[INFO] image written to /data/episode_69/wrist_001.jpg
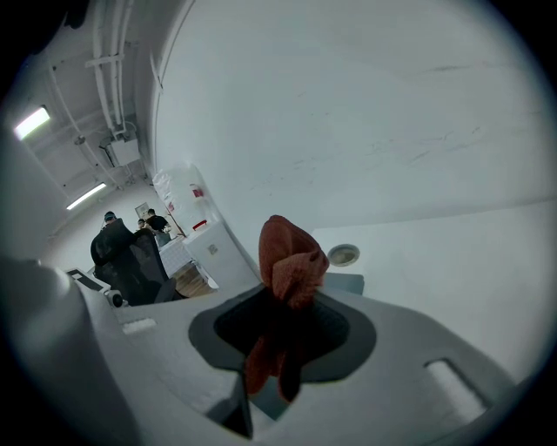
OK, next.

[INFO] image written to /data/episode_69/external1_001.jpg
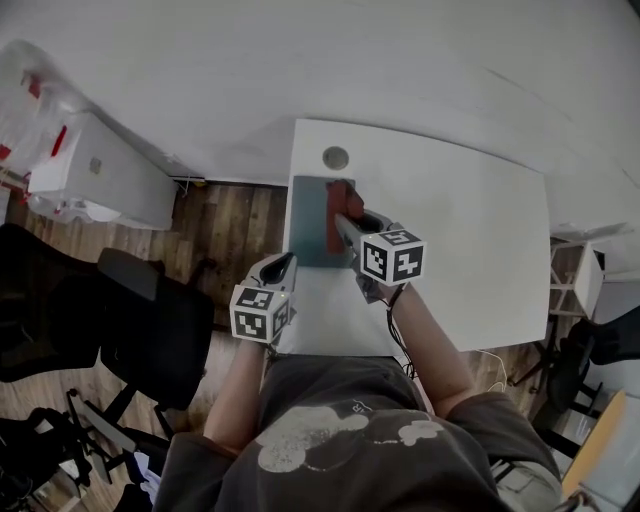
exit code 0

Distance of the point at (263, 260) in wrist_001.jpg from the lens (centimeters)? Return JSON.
{"answer_cm": 10.5}

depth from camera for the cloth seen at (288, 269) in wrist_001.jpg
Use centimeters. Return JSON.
{"answer_cm": 8.9}

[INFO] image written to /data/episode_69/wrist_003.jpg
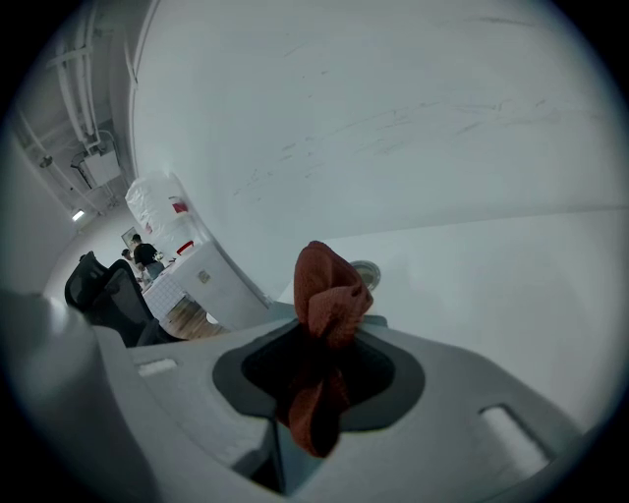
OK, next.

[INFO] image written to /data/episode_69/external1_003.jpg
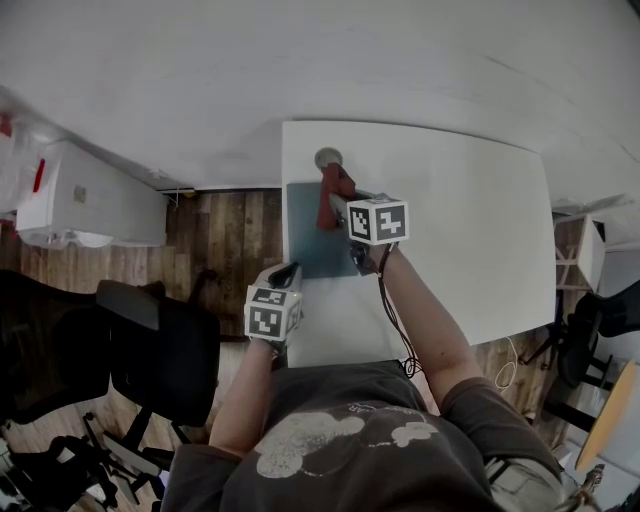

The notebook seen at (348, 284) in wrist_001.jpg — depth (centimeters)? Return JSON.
{"answer_cm": 18.3}

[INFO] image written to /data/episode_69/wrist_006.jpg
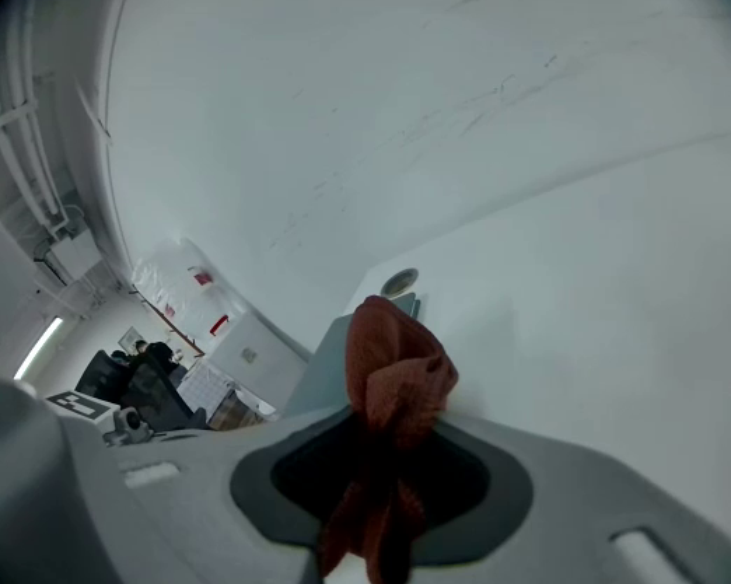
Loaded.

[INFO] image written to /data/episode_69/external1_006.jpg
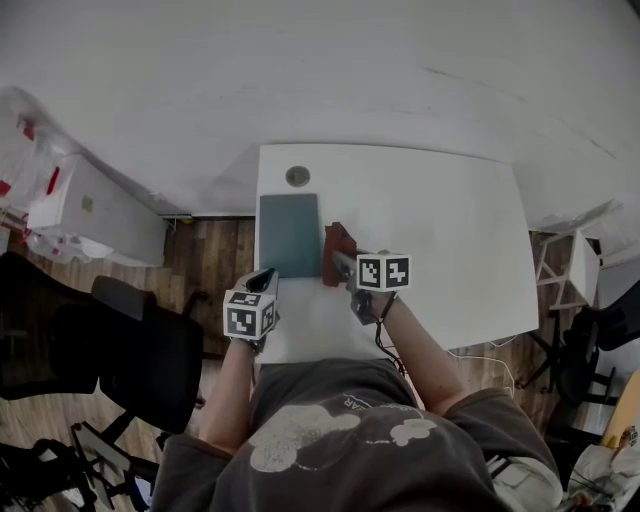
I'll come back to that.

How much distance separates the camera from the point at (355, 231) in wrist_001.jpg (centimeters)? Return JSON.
{"answer_cm": 30.4}

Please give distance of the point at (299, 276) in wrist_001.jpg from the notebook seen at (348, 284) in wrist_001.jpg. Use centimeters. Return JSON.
{"answer_cm": 14.8}

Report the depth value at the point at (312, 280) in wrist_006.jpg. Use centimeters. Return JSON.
{"answer_cm": 62.5}

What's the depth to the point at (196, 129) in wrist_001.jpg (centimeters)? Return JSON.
{"answer_cm": 57.6}

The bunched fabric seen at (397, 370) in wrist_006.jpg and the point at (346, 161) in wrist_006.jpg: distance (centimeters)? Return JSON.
{"answer_cm": 39.5}

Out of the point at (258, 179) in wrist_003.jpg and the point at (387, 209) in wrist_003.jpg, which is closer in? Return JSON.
{"answer": "point at (387, 209) in wrist_003.jpg"}

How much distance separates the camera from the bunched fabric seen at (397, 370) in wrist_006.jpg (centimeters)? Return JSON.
{"answer_cm": 9.2}

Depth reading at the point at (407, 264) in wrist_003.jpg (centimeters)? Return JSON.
{"answer_cm": 17.2}

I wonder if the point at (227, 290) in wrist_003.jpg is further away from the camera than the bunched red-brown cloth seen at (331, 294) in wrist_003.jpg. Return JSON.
{"answer": true}

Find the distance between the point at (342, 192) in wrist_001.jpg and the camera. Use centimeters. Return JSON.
{"answer_cm": 33.2}

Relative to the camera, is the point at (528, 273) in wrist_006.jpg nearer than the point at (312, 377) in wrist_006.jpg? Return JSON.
{"answer": true}

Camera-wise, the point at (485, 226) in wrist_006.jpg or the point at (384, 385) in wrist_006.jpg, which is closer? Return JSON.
{"answer": "point at (384, 385) in wrist_006.jpg"}

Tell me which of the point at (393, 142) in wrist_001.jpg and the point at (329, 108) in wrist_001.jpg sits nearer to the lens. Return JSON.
{"answer": "point at (393, 142) in wrist_001.jpg"}

